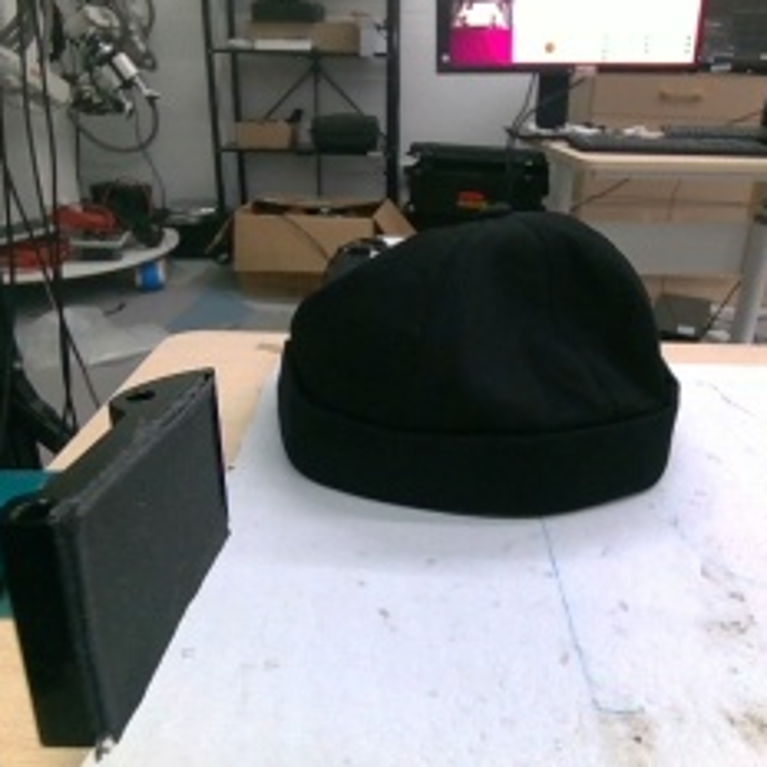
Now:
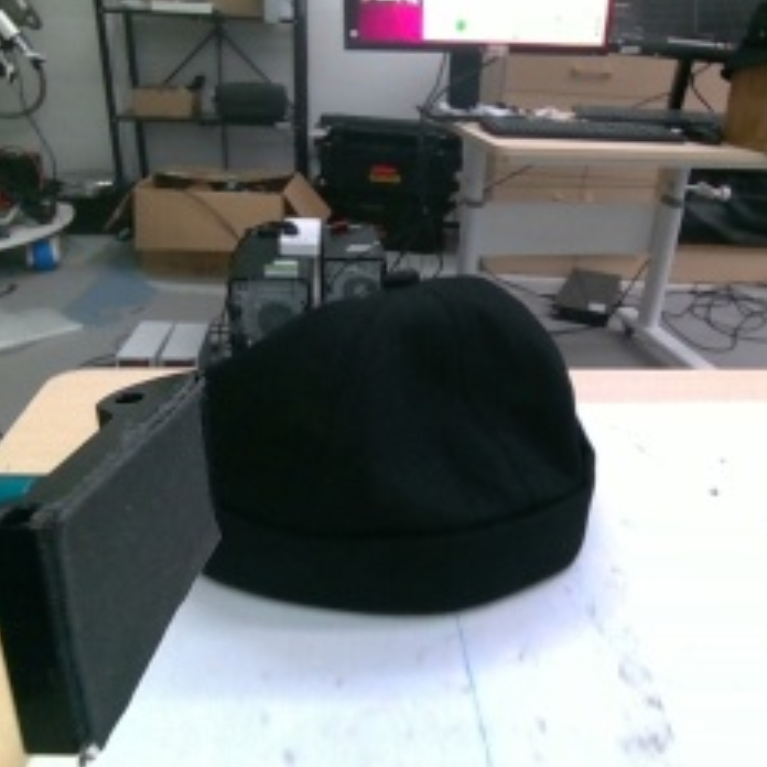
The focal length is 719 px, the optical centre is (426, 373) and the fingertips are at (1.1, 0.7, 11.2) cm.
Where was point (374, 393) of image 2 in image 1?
[467, 301]
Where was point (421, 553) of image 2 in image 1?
[508, 451]
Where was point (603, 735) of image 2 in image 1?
[684, 617]
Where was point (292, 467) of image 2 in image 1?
[388, 367]
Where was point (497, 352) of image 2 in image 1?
[582, 273]
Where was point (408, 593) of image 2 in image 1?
[496, 489]
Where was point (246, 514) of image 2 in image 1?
[342, 411]
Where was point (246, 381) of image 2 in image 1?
[346, 294]
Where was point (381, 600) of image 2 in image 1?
[470, 495]
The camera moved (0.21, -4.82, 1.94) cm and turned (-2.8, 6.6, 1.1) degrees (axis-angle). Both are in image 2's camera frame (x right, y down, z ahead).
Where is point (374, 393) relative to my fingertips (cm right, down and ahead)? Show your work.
Match in image 1: (467, 301)
Lens distortion: small
Without the rotation = (467, 301) rotated by (2.8, -6.6, -1.1) degrees = (382, 265)
Shift in y = 265 - 393 = -128 px
Pixels from centre = 265 - 373 = -108 px
Depth = (focal length * move down - pixels from centre * move ahead) / shift = (719 * (-4.82) - (-108) * 1.94) / (-128) = (-3465.58 - (-209.52)) / (-128) = -3256.06 / (-128) = 25.4 cm
Right of the camera = (x - centre x) * depth / focal length = (374 - 426) * 25.4 / 719 = -1.8 cm
Down from the camera = (y - centre y) * depth / focal length = (393 - 373) * 25.4 / 719 = 0.7 cm
From the fingertips = (right, down, depth) - fingertips = (-1.8, 0.7, 25.4) - (1.1, 0.7, 11.2) = (-2.9, 0.0, 14.2) cm
Is that point where the fingertips would close? no
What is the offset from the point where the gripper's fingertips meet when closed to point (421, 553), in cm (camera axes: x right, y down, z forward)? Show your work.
Match in image 1: (508, 451)
Lens distortion: small
Without the rotation = (508, 451) rotated by (2.8, -6.6, -1.1) degrees = (426, 414)
Shift in y = 414 - 553 = -139 px
Pixels from centre = 414 - 373 = 41 px
Depth = (focal length * move down - pixels from centre * move ahead) / shift = (719 * (-4.82) - 41 * 1.94) / (-139) = (-3465.58 - 79.54) / (-139) = -3545.12 / (-139) = 25.5 cm
Right of the camera = (x - centre x) * depth / focal length = (421 - 426) * 25.5 / 719 = -0.2 cm
Down from the camera = (y - centre y) * depth / focal length = (553 - 373) * 25.5 / 719 = 6.4 cm
From the fingertips = (right, down, depth) - fingertips = (-0.2, 6.4, 25.5) - (1.1, 0.7, 11.2) = (-1.3, 5.7, 14.3) cm
Is that point where the fingertips would close? no
